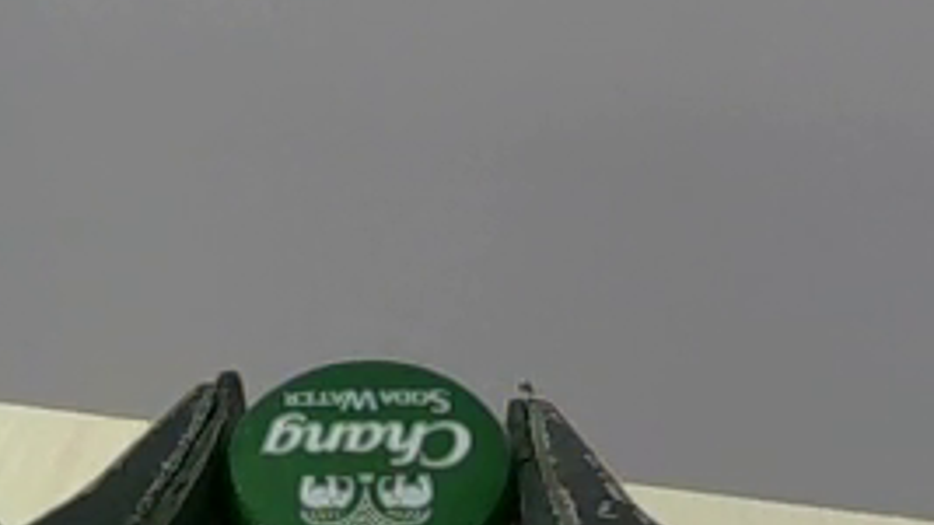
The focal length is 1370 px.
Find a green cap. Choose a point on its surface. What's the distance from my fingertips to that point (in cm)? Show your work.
Where the fingertips would meet: at (381, 424), depth ≈ 14.9 cm
Green cap: at (365, 463), depth ≈ 12.2 cm
Forward = object depth - fingertip depth = 12.2 - 14.9 = -2.7 cm
Right of the fingertips ≈ 0.0 cm
Down from the fingertips ≈ 0.0 cm
Distance = √(forward² + right² + down²) = √((-2.7)² + 0.0² + 0.0²) = 2.7 cm
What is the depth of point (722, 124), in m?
0.397
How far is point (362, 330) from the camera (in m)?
0.473
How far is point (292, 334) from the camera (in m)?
0.480
